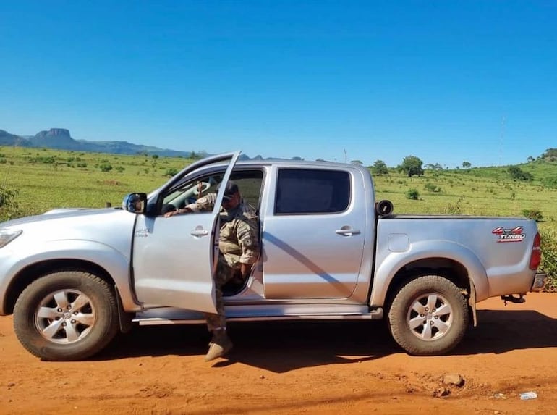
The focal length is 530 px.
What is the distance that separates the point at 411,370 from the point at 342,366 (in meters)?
0.63

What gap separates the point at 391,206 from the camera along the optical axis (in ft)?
16.9

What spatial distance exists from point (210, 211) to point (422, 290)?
7.24 ft

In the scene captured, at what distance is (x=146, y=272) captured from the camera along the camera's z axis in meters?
4.78

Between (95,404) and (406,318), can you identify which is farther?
(406,318)

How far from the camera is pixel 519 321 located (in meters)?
6.72

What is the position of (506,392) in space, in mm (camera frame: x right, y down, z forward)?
(1933, 1574, 4492)

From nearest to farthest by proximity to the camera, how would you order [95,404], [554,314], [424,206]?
[95,404]
[554,314]
[424,206]

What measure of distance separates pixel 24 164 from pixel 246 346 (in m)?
49.4

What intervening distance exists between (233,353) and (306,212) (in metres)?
1.56

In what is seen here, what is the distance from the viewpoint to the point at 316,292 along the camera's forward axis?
5.06 meters

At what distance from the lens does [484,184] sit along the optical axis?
2210 inches

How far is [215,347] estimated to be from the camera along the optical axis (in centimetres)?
488

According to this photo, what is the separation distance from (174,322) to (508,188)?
49168 mm

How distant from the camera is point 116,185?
31125 millimetres

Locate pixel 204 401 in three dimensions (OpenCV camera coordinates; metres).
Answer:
(-0.58, 1.51, 4.11)

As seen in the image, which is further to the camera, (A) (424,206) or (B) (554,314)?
(A) (424,206)

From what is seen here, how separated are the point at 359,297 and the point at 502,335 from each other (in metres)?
2.13

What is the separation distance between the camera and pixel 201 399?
4148 mm

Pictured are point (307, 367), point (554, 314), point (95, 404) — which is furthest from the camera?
point (554, 314)

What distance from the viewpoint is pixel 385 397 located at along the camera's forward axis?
4.30 metres

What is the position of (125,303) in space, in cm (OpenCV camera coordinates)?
(-139, 87, 482)

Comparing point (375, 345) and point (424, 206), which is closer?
point (375, 345)
